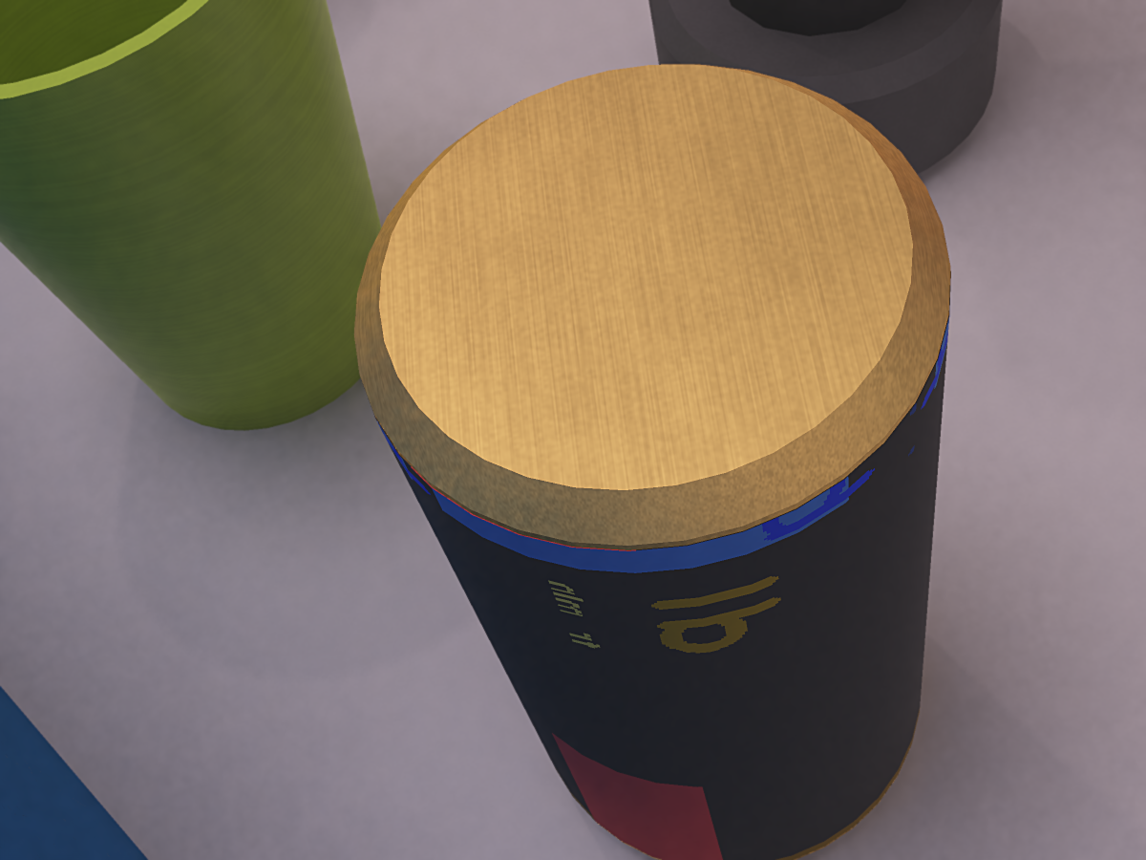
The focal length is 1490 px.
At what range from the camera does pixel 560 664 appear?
0.595 feet

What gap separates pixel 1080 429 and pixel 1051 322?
0.025m

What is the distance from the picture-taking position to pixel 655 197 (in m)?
0.166

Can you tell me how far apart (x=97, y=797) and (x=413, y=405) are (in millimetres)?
152

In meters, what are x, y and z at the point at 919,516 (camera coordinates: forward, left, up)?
(0.177, -0.041, -0.010)

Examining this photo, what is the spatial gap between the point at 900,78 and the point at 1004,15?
65 millimetres

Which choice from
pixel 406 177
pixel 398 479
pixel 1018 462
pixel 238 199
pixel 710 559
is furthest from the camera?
pixel 406 177

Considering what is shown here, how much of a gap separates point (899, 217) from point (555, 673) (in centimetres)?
7.0

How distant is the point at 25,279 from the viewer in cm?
34.5

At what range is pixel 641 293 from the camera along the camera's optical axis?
6.25 inches

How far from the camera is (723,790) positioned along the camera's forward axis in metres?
0.209

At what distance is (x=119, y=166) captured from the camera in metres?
0.231

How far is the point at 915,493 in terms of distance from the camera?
0.169m

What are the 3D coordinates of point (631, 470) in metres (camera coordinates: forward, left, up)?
(0.147, -0.006, -0.004)

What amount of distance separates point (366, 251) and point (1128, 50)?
172mm

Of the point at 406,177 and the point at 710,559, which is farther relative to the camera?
the point at 406,177

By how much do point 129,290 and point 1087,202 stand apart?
0.190 metres

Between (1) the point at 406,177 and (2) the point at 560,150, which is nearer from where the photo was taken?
(2) the point at 560,150

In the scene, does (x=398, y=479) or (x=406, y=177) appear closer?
(x=398, y=479)

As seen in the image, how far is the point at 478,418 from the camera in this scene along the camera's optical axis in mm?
154

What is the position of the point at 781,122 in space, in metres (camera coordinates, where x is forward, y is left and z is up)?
(0.168, -0.024, 0.035)

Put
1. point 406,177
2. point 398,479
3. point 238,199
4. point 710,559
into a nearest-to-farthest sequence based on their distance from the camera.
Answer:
point 710,559 < point 238,199 < point 398,479 < point 406,177

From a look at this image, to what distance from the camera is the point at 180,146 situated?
233mm
